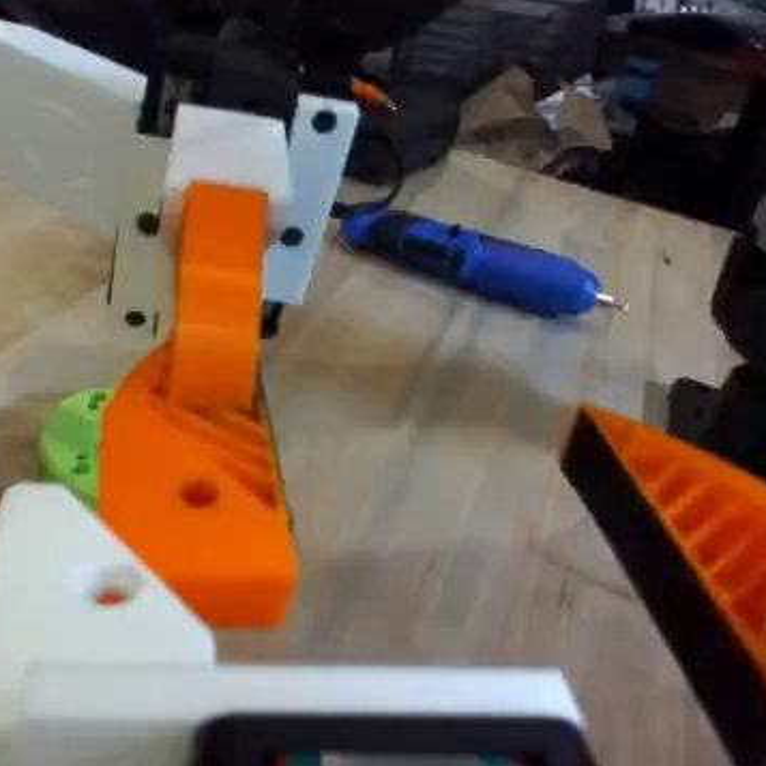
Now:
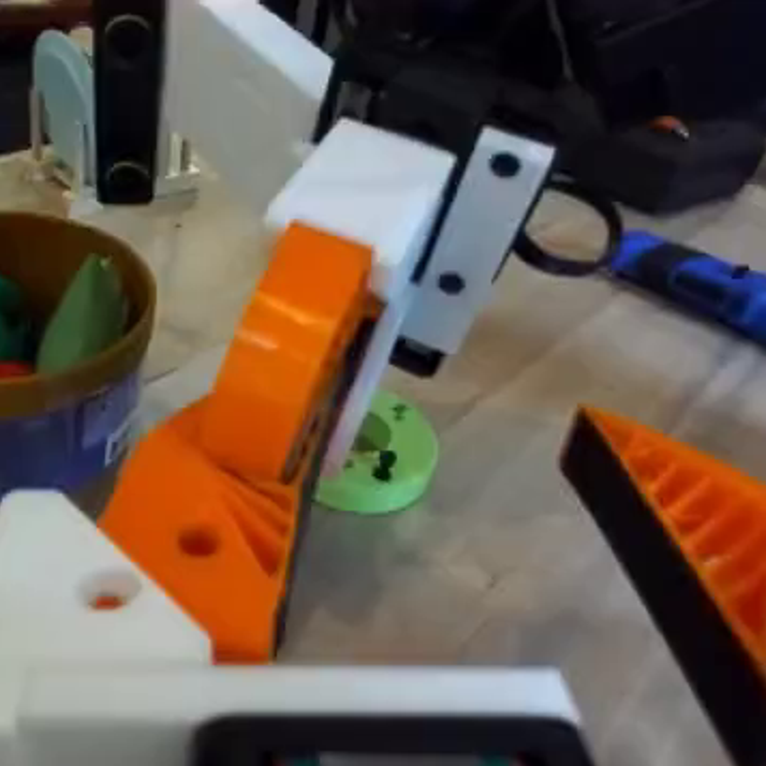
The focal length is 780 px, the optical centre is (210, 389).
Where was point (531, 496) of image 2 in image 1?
[305, 471]
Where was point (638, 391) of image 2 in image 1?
[386, 352]
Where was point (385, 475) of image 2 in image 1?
hidden
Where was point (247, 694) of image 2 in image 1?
on the gripper
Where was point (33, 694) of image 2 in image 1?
on the gripper
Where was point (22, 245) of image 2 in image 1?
out of view
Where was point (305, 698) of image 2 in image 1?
on the gripper
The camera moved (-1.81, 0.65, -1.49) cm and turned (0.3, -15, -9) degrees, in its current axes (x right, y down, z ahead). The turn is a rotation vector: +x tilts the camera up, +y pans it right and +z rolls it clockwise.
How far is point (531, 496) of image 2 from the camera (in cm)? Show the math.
Same point in image 1: (305, 471)
Lens distortion: small
Corrected for the turn = (305, 471) rotated by (-0.3, 15, 9) degrees = (508, 512)
Parallax in x = 508 − 531 = -23 px
Pixels from centre = 508 − 210 = 298 px
Depth = (focal length × move right − pixels from centre × move ahead) / parallax = (780 × (-1.81) − 298 × (-1.49)) / (-23) = (-1411.8 − (-444.02)) / (-23) = -967.78 / (-23) = 42.1 cm
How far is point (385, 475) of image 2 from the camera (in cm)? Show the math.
Same point in image 1: hidden, so can't triangulate
Depth ≈ 38.3 cm
